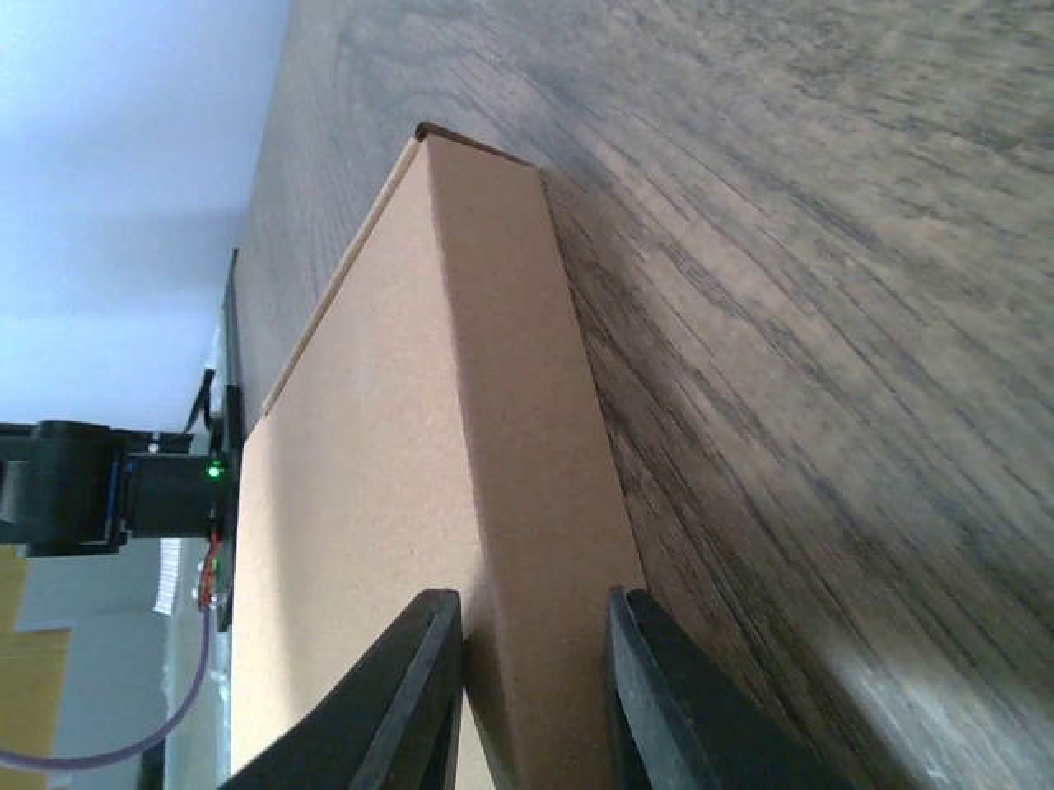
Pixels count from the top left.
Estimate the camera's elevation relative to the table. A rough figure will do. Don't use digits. eight centimetres
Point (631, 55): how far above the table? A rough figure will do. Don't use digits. zero centimetres
